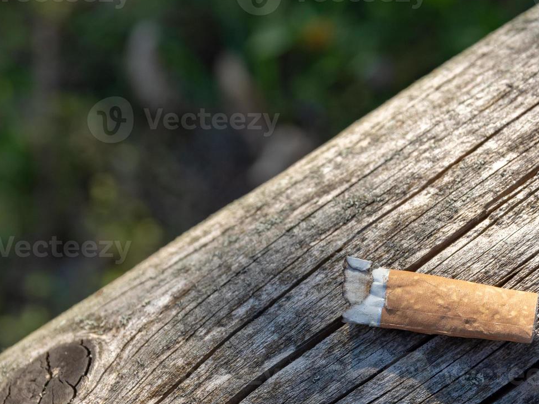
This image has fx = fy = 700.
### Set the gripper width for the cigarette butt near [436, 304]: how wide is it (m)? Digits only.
0.008

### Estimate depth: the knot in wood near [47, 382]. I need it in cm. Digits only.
10.8

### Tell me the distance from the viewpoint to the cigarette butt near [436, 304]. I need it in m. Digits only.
0.102

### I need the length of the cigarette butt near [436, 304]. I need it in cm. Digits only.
2.8

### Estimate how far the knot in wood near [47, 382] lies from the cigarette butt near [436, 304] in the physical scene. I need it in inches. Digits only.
2.3

